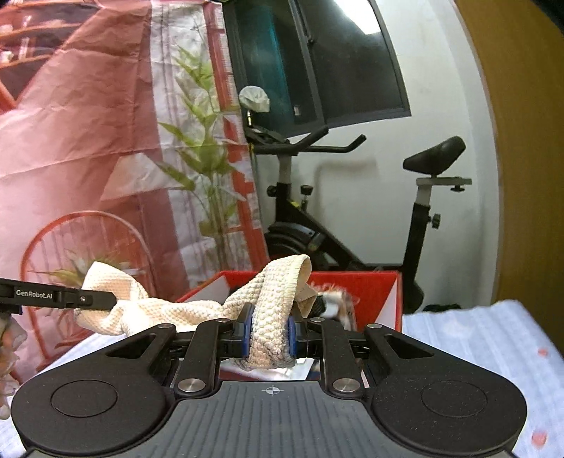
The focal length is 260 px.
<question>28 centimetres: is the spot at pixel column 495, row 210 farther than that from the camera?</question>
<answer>yes</answer>
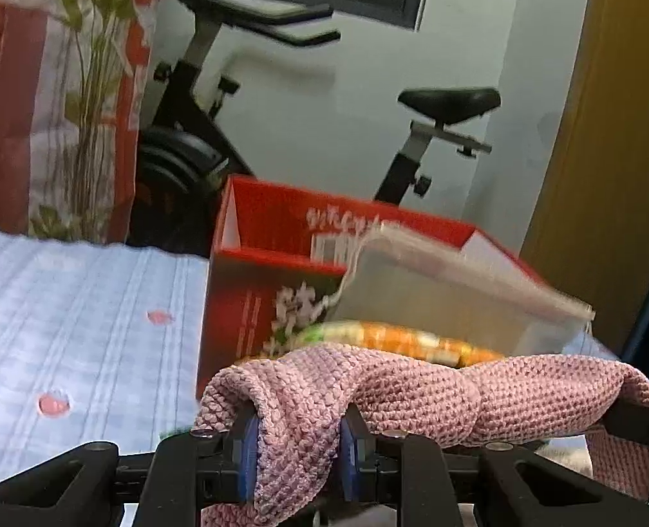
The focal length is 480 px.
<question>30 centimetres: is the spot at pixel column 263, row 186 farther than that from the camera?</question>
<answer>yes</answer>
